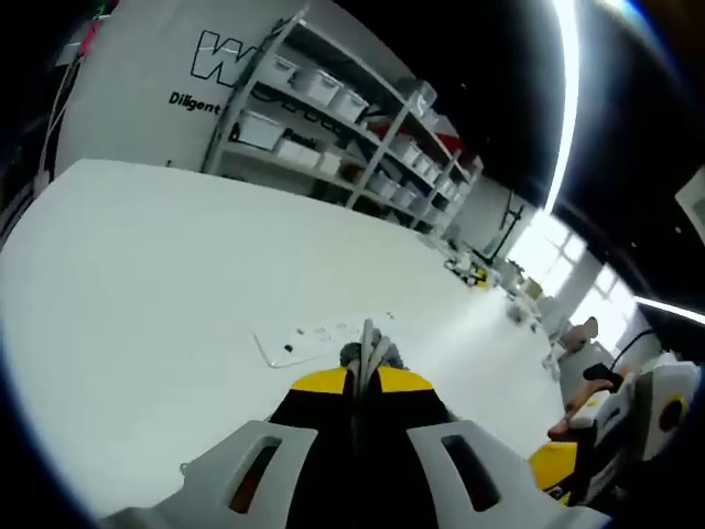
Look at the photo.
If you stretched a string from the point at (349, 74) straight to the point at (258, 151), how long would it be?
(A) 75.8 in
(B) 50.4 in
(B) 50.4 in
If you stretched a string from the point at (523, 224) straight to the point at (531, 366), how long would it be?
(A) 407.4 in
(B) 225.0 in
(B) 225.0 in
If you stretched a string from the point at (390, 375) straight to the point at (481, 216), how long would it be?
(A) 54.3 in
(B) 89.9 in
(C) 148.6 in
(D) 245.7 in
(D) 245.7 in
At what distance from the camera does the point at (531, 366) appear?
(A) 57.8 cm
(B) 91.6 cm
(A) 57.8 cm
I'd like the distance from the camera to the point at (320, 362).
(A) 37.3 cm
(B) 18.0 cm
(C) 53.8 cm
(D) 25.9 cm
(D) 25.9 cm
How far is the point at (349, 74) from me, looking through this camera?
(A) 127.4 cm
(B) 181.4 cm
(B) 181.4 cm
